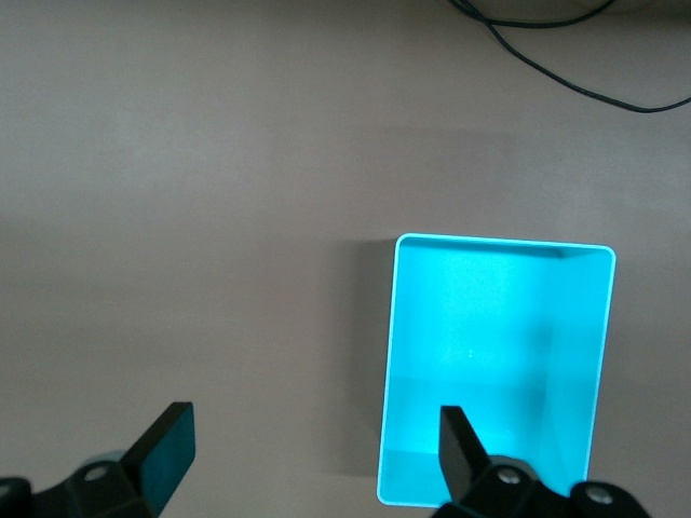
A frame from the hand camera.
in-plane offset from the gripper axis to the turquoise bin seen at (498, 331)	Right by 0.212 meters, down by 0.078 meters.
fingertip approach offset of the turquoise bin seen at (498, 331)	0.378 meters.
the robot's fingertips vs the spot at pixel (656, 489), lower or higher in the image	Higher.
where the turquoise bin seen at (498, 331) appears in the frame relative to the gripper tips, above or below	Above.
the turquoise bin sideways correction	Right by 0.212 meters.
